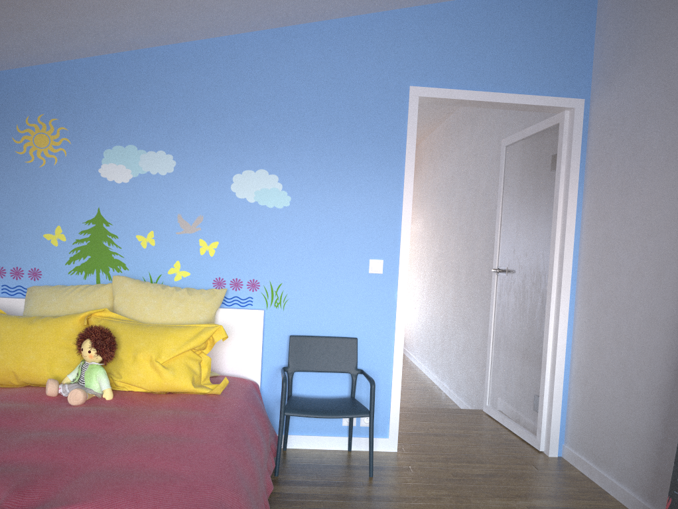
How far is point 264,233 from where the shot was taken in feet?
11.1

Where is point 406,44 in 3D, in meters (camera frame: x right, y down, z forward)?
(0.38, -1.20, 3.42)

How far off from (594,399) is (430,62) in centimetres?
210

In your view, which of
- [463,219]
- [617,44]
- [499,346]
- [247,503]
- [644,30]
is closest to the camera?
[247,503]

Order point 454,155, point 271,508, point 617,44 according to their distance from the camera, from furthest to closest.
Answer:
point 454,155 > point 617,44 > point 271,508

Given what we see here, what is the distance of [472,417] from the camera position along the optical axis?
4.27 metres

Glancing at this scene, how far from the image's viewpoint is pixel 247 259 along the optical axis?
11.0 ft

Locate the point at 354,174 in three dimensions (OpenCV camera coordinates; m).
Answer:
(0.09, -0.46, 3.41)

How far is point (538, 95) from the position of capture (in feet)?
11.4

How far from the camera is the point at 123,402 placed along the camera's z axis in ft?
8.07

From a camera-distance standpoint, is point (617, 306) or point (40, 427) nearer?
point (40, 427)

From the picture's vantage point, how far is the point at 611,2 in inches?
131

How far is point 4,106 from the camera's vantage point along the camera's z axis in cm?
328

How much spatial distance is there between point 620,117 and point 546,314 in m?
1.20

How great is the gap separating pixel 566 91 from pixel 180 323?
8.39 ft

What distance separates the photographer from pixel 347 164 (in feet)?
11.2

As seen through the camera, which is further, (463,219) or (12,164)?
(463,219)

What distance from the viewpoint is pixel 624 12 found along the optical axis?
125 inches

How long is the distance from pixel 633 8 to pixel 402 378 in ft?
15.7

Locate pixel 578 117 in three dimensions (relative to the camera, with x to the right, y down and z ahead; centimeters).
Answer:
(140, -80, 348)

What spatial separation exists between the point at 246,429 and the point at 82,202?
5.55ft

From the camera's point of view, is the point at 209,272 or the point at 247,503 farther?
the point at 209,272

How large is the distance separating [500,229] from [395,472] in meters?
2.09
